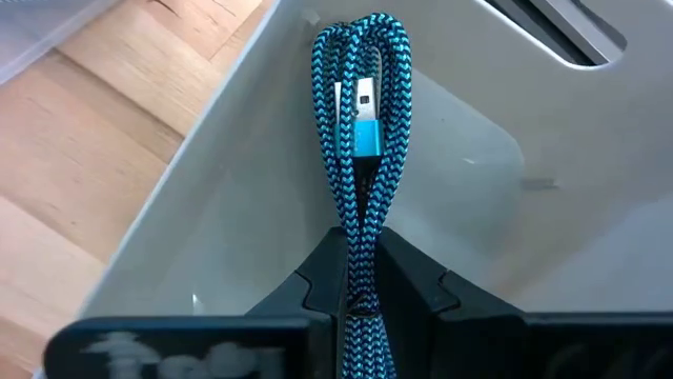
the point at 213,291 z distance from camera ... 5.4 inches
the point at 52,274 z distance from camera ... 5.0 inches
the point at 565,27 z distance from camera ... 6.8 inches
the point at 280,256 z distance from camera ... 5.7 inches
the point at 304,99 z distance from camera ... 5.9 inches
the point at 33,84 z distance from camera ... 5.1 inches
